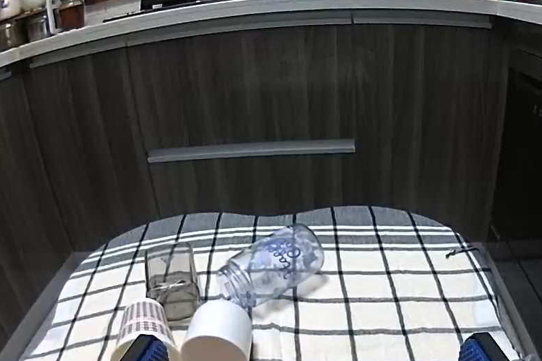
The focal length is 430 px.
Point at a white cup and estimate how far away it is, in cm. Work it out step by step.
Location: (216, 347)
Edge pixels: (186, 336), (251, 345)
Apparent size = sqrt((251 - 186)^2 + (345 - 336)^2) = 66 px
True size ≈ 6.3 cm
Distance from the camera = focal length * true size / apparent size = 430 * 6.3 / 66 = 41.0 cm
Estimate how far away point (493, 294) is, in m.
0.50
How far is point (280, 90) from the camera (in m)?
1.06
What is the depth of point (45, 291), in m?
1.18
